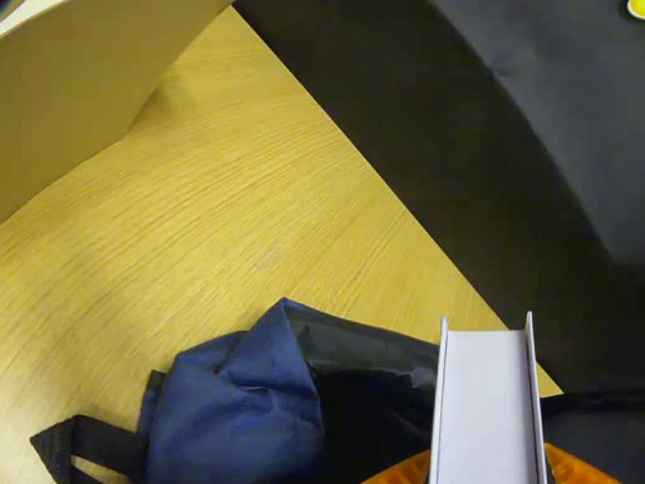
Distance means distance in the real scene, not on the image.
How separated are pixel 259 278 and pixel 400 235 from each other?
0.196 metres

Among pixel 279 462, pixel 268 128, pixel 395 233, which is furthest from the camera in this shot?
pixel 395 233

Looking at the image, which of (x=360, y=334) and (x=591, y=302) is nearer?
(x=360, y=334)

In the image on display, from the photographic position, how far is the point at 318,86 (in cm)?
42.5

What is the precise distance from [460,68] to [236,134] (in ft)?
0.720

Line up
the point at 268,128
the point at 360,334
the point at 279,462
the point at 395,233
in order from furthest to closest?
the point at 395,233 → the point at 268,128 → the point at 360,334 → the point at 279,462

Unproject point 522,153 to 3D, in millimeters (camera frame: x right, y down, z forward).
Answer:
(189, -106, 344)

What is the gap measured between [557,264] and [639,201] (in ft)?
0.410

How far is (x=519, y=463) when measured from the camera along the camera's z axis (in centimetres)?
9.1

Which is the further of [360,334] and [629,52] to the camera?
[629,52]

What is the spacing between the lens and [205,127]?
30.8 cm

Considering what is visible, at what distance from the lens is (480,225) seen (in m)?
0.409

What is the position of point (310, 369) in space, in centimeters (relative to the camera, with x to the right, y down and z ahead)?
(-0.9, 7.3, 19.6)

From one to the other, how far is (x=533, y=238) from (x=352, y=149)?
0.767ft

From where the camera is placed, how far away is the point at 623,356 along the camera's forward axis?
35.9cm

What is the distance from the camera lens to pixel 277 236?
0.306 meters

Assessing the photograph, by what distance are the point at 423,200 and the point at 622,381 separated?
0.377 metres

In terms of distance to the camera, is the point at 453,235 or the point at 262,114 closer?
the point at 262,114

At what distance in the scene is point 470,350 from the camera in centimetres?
13.5

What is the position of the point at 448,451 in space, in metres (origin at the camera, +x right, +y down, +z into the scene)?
(0.035, 0.075, 0.104)

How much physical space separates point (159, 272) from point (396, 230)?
0.265 metres

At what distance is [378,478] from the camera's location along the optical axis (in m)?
0.109

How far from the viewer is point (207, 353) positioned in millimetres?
195
